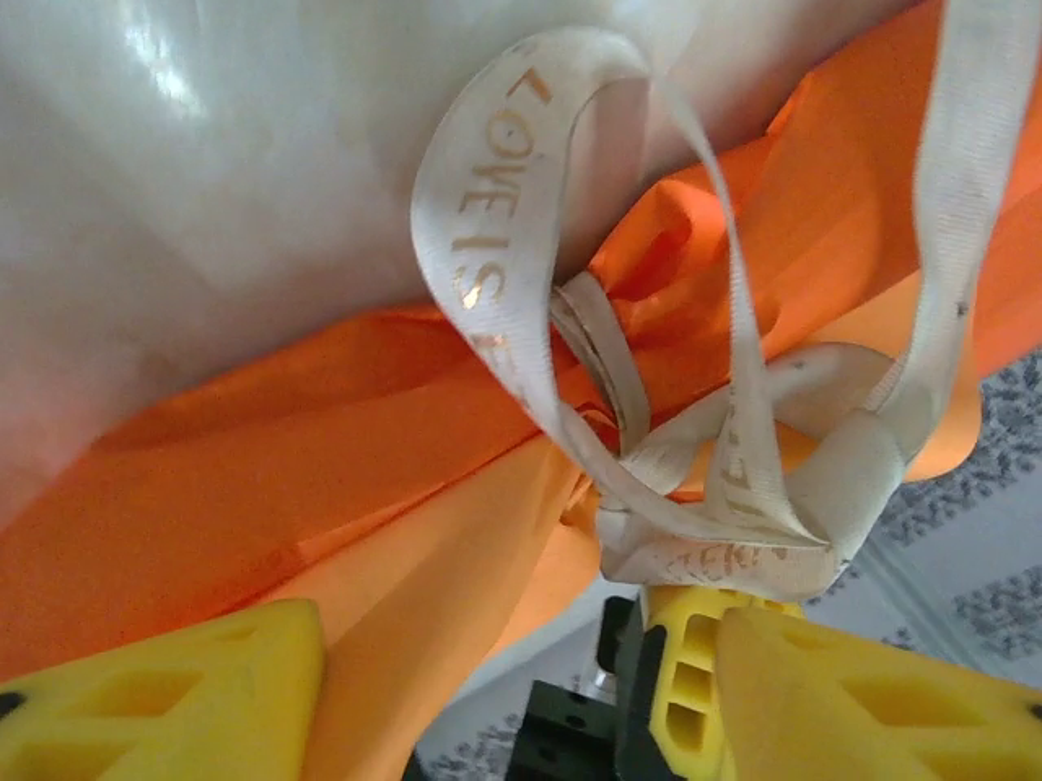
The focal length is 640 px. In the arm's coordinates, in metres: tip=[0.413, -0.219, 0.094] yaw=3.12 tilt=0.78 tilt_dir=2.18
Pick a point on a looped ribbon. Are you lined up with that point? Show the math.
Looped ribbon: pixel (790, 529)
Going straight down, the gripper lands at: (324, 281)
Error right in the image: about 0.050 m
Error up in the image: about -0.010 m
Image right, in the arm's axes = (cos(yaw), sin(yaw)) = (cos(3.12), sin(3.12)) = (-1.000, 0.022)
Image up, in the arm's axes = (-sin(yaw), cos(yaw)) = (-0.022, -1.000)
Move = error right * image right + error up * image up = 0.050 * (-1.000, 0.022) + (-0.010) * (-0.022, -1.000) = (-0.050, 0.011) m
Goal = tip + move = (0.413, -0.219) + (-0.050, 0.011) = (0.363, -0.208) m
Distance to move = sqrt((-0.050)^2 + 0.011^2) = 0.051 m
Lined up (within 0.02 m)? 0.051 >= 0.02, so no
